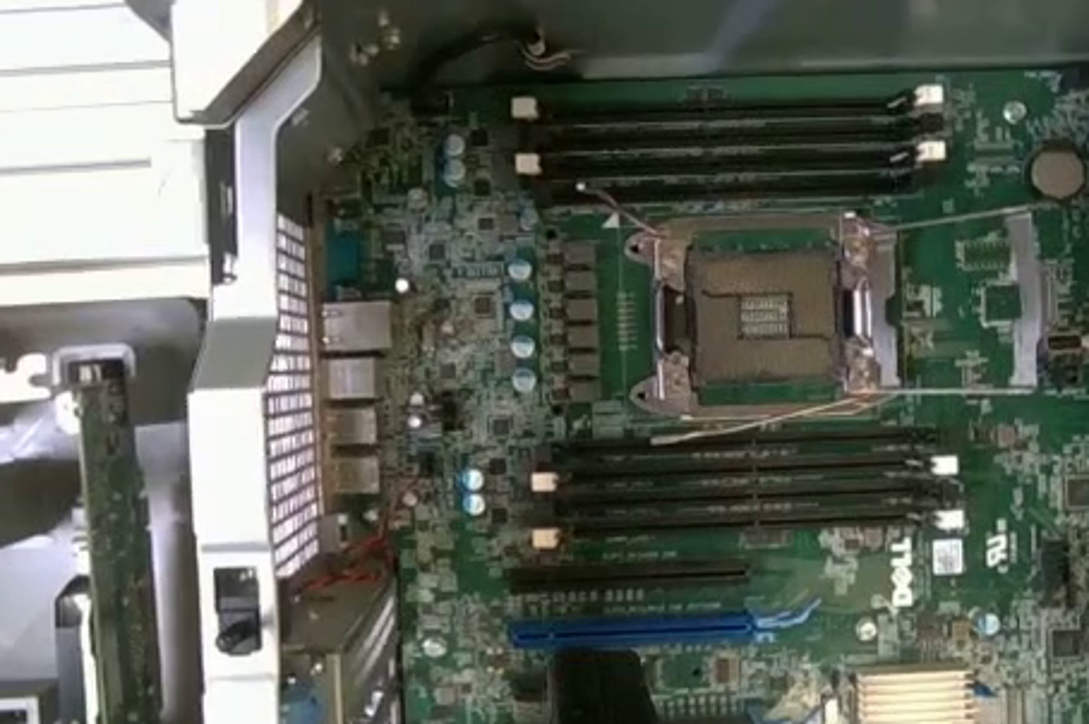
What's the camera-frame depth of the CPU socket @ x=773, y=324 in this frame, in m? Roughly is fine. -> 0.36 meters.
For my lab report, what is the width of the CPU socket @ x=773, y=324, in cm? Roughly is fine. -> 9 centimeters.
